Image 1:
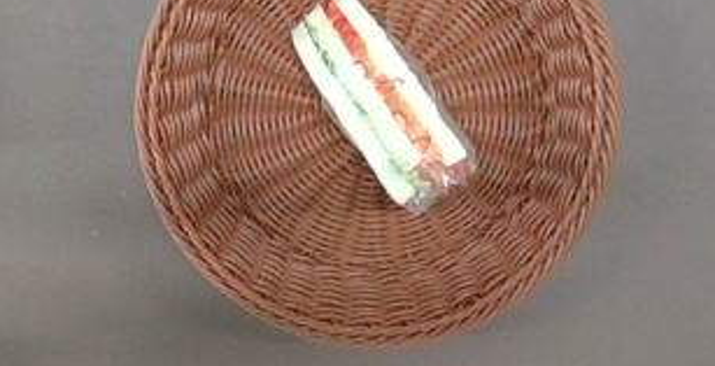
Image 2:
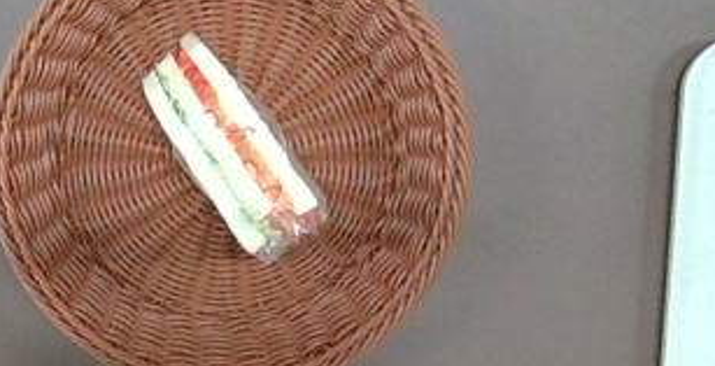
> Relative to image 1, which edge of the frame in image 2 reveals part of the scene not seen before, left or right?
Right.
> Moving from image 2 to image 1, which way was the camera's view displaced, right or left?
Left.
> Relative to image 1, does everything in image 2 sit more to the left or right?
Left.
